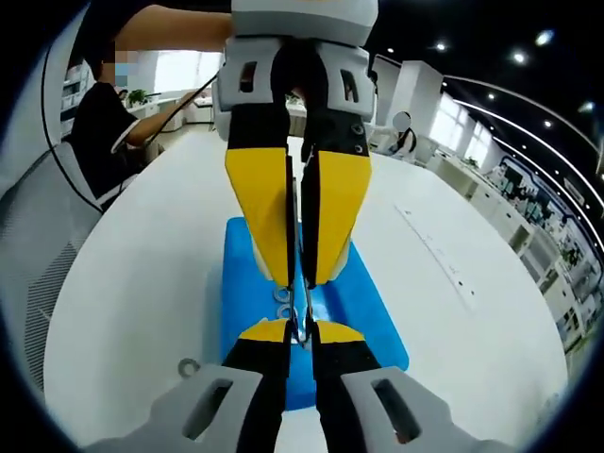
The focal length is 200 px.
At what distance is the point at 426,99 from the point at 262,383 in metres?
4.419

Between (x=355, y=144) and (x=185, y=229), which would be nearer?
(x=355, y=144)

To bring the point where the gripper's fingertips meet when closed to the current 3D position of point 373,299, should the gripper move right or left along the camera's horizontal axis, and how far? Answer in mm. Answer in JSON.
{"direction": "right", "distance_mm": 53}

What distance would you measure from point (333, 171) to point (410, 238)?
1.035 ft

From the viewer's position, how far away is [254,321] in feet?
0.526

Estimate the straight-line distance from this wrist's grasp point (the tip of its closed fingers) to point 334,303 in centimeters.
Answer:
7.3

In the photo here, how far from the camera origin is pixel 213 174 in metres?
0.361

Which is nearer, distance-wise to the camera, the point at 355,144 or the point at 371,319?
the point at 355,144

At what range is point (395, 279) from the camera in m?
0.239

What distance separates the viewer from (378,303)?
14.4 centimetres

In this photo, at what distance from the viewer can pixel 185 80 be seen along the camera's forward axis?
271.3 centimetres

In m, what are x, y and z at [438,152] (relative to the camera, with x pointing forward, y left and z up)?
(2.284, -1.971, 1.156)

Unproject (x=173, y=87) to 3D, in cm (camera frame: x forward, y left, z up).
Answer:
(269.2, 278.0, 304.9)

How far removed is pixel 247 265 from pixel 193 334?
0.094m

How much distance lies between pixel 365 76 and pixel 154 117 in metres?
0.752

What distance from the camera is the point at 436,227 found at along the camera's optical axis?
1.258 feet

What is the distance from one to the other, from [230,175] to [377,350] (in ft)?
0.522

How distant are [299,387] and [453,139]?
5617 millimetres

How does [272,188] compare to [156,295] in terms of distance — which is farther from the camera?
[156,295]

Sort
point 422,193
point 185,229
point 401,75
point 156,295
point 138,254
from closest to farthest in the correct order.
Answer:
point 156,295, point 138,254, point 185,229, point 422,193, point 401,75

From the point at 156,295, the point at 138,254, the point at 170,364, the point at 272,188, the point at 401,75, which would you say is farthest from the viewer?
the point at 401,75

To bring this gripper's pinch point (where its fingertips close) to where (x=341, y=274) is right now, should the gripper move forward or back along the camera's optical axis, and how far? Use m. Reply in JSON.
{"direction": "forward", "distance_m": 0.076}

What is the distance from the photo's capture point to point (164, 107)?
2413mm

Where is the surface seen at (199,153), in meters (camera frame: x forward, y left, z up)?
(0.437, 0.271, 0.201)

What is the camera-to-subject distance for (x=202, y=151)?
0.453m

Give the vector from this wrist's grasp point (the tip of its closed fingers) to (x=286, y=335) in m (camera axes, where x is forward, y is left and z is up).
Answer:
(-0.040, 0.013, 0.012)

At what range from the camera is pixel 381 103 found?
3.409 meters
